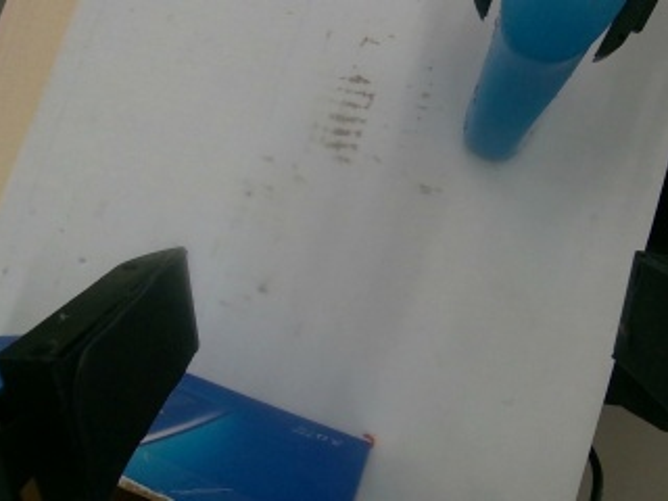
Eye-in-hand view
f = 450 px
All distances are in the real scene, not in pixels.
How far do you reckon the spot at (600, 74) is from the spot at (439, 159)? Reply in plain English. distance from the spot at (600, 74) to the spot at (439, 159) is roughly 13.7 cm
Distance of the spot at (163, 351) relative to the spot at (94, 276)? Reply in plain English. As the crow flies, the spot at (94, 276) to the spot at (163, 351) is 33.2 cm.
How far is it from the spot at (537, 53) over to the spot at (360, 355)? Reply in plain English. The Euclidean distance from the spot at (537, 53) to the spot at (360, 355) measures 22.6 cm.
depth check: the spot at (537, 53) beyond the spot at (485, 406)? No
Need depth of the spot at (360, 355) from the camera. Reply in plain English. In camera coordinates, the spot at (360, 355) has a depth of 33.2 cm.
